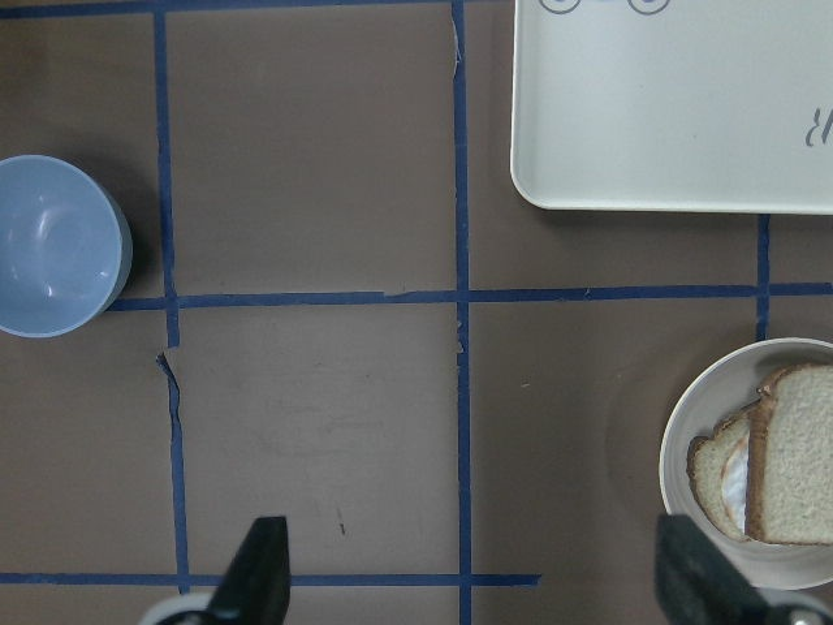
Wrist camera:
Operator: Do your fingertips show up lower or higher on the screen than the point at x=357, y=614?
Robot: higher
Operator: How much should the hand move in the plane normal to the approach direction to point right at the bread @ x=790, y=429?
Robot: 0.265 m to the right / 0.059 m down
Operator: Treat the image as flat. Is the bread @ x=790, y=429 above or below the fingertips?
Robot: above
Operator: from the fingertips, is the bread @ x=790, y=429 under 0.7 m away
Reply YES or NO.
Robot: YES
